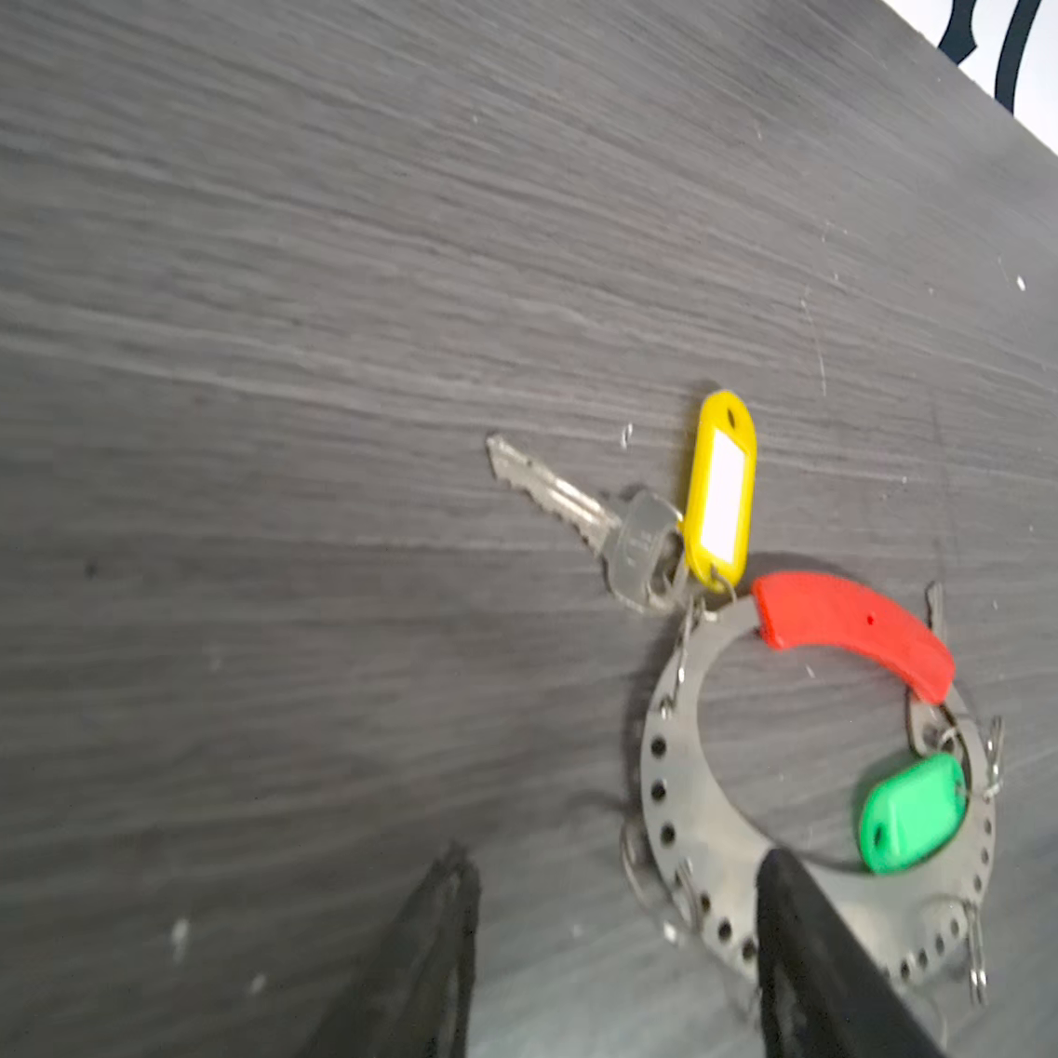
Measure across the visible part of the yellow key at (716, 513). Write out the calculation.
Actual size: about 4.8 cm
Opposite edges: (710, 588), (728, 391)
Size in pixels = sqrt((728 - 710)^2 + (588 - 391)^2) = 198 px
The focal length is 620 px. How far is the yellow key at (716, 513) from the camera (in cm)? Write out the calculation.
Depth = focal length * actual size / size in pixels = 620 * 4.8 / 198 = 15.0 cm
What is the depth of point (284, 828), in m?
0.094
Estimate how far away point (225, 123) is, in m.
0.110
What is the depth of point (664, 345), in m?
0.159
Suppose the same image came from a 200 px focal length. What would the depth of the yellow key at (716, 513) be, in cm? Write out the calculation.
Depth = focal length * actual size / size in pixels = 200 * 4.8 / 198 = 4.8 cm
